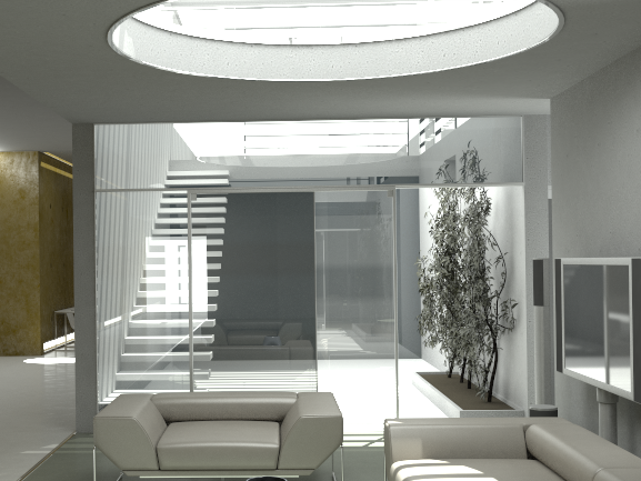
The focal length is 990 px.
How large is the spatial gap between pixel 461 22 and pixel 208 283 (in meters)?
3.31

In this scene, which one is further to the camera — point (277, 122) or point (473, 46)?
point (277, 122)

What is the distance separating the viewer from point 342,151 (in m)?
8.57

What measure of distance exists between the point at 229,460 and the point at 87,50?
2.52 meters

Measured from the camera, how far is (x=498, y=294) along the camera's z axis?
30.4 ft

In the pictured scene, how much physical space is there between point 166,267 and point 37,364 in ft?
21.2

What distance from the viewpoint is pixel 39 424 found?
8830 mm

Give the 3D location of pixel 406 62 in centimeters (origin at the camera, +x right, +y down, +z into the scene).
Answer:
(56, -117, 660)

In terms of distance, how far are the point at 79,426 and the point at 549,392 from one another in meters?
3.96

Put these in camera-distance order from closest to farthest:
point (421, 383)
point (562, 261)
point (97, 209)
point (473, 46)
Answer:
point (473, 46), point (562, 261), point (97, 209), point (421, 383)

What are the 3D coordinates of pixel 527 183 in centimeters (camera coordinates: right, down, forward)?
(176, -48, 865)

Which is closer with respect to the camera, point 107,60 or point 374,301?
point 107,60

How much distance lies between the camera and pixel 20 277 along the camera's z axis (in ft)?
50.7

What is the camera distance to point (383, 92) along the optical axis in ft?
24.0

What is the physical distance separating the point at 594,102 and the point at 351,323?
112 inches

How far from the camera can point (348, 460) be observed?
7280mm

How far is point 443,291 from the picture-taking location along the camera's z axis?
10.6 meters

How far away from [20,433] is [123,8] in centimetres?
491

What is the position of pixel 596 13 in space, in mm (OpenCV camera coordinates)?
(1381, -1142, 5130)

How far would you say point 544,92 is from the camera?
7527mm

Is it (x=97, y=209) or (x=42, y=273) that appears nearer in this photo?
(x=97, y=209)

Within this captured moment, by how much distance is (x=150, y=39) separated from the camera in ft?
19.7

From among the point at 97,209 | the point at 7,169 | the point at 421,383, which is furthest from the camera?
the point at 7,169
